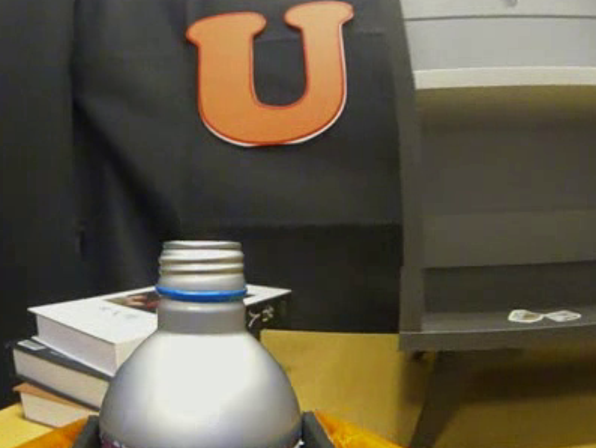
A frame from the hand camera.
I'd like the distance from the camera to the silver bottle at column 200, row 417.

10.4 centimetres

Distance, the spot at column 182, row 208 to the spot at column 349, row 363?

41.8 centimetres

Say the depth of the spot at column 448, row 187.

54.7 centimetres

